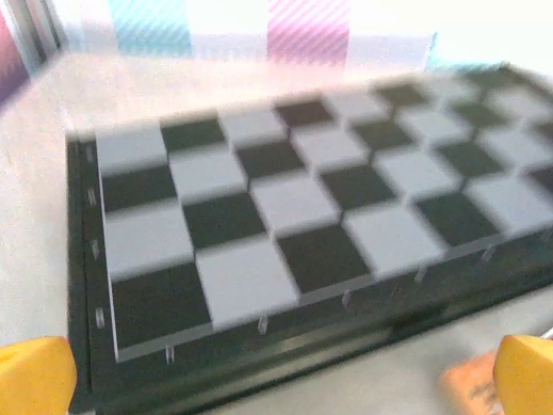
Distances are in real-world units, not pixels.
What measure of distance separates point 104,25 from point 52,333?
0.376 meters

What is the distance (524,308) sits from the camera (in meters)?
0.232

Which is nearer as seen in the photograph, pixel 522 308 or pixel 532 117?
pixel 522 308

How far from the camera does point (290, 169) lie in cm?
25.2

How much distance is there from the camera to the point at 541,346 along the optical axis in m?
0.081

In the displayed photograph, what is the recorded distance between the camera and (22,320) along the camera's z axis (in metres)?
0.222

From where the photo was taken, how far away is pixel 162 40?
0.471 m

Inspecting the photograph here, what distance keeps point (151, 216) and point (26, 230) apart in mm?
103

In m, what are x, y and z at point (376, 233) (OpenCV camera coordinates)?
(0.052, 0.013, 0.217)

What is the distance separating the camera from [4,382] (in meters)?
0.073

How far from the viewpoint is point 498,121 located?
0.291 meters

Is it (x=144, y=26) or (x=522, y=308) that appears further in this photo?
(x=144, y=26)

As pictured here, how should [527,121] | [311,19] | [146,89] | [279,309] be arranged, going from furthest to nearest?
1. [311,19]
2. [146,89]
3. [527,121]
4. [279,309]

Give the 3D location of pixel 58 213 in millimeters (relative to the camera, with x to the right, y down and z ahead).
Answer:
(-145, 4, 277)

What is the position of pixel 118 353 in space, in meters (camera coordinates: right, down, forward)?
(-0.064, 0.059, 0.170)

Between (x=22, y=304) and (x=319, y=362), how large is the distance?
163 mm

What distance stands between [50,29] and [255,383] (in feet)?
1.510

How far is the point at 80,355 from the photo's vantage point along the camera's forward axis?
16.9cm

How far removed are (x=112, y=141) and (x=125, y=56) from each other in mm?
221

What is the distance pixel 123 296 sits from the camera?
0.188 meters

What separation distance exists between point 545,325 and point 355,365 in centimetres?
10.9

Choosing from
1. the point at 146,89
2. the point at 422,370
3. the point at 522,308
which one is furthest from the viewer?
the point at 146,89

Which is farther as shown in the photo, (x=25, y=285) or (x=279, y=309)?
(x=25, y=285)
